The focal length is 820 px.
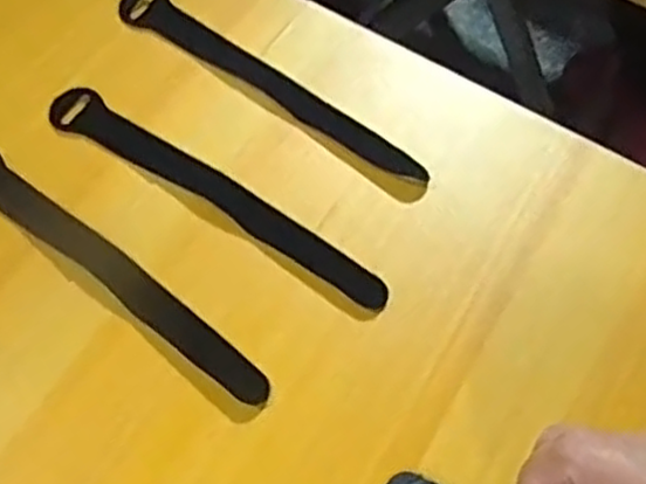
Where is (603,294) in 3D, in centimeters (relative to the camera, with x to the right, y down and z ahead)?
(13.4, 2.5, 38.8)

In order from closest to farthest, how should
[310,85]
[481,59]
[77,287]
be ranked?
1. [77,287]
2. [310,85]
3. [481,59]

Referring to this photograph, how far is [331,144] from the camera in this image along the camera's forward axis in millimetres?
423

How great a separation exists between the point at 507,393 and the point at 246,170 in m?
0.167

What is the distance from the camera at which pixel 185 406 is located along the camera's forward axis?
35.9 cm

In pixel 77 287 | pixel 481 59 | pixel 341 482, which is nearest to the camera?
pixel 341 482

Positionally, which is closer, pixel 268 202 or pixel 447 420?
pixel 447 420

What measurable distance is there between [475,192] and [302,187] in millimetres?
88

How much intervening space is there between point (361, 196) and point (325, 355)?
3.37 inches

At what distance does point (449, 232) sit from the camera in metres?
0.403

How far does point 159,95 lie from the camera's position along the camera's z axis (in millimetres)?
434

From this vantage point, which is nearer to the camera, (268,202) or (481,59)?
(268,202)

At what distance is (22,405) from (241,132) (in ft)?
0.547

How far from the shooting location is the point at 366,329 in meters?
0.376

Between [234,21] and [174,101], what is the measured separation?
0.059 m

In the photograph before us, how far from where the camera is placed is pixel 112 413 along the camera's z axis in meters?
0.359

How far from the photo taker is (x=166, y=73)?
0.440 meters

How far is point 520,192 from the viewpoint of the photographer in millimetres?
414

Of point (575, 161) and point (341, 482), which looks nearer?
point (341, 482)

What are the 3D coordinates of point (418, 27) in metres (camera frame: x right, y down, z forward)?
(0.143, -0.321, 1.222)

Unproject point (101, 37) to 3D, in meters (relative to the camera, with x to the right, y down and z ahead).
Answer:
(-0.120, -0.111, 0.450)

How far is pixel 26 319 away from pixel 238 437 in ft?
0.370

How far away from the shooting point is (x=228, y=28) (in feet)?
1.479
